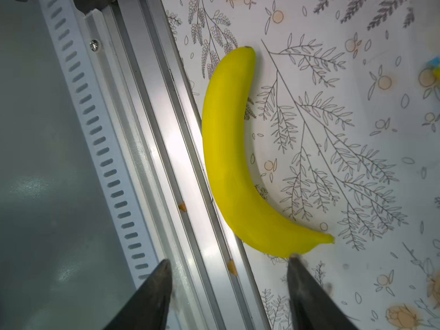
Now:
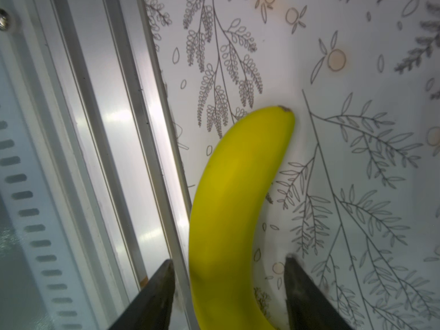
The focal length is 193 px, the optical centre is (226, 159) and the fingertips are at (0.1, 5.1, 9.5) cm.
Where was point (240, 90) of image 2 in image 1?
[225, 49]
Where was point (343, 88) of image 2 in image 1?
[285, 31]
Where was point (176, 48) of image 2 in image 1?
[186, 35]
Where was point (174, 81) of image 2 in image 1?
[186, 55]
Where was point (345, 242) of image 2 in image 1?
[310, 134]
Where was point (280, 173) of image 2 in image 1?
[257, 95]
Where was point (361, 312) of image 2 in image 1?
[335, 188]
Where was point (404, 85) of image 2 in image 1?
[322, 20]
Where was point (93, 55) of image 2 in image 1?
[141, 55]
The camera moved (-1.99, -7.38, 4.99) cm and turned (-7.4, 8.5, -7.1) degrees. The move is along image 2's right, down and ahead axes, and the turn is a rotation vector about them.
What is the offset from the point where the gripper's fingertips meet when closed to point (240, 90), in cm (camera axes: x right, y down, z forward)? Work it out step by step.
Match in image 1: (225, 49)
Lens distortion: small, but non-square pixels can throw off triangulation
Depth ~ 9.9 cm
Right of the camera ~ 0.7 cm
Down from the camera ~ -3.3 cm
From the fingertips = (right, down, depth) - fingertips = (0.7, -3.3, 9.9) - (0.1, 5.1, 9.5) = (0.6, -8.4, 0.4) cm
Would closing now pinch that exact spot? no
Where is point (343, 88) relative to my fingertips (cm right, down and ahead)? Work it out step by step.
Match in image 1: (285, 31)
Lens distortion: small, but non-square pixels can throw off triangulation
Depth ~ 9.2 cm
Right of the camera ~ 5.6 cm
Down from the camera ~ -3.2 cm
From the fingertips = (right, down, depth) - fingertips = (5.6, -3.2, 9.2) - (0.1, 5.1, 9.5) = (5.5, -8.3, -0.3) cm
Would closing now pinch that exact spot? no
